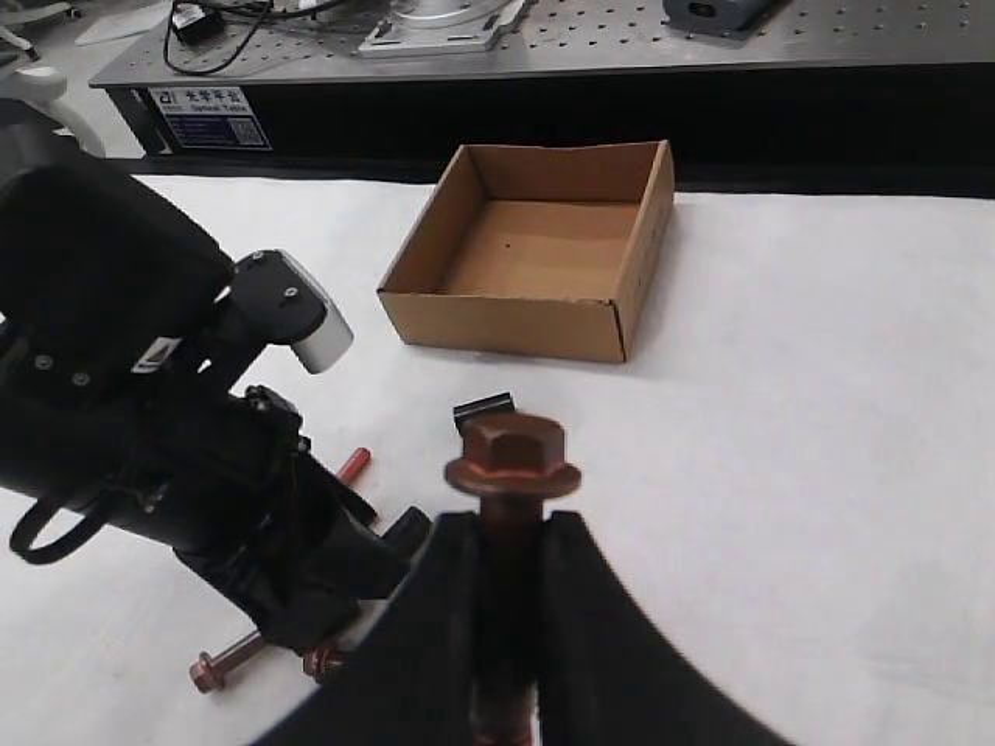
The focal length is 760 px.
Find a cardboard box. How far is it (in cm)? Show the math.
Pixel: (544, 249)
Edge pixels: (411, 231), (659, 254)
Size in pixels = sqrt((659 - 411)**2 + (254 - 231)**2) = 249 px
Actual size ~ 15.4 cm
Depth = focal length * actual size / size in pixels = 760 * 15.4 / 249 = 47.0 cm
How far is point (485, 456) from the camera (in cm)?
10.5
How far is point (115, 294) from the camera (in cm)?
22.2
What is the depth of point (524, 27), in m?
0.608
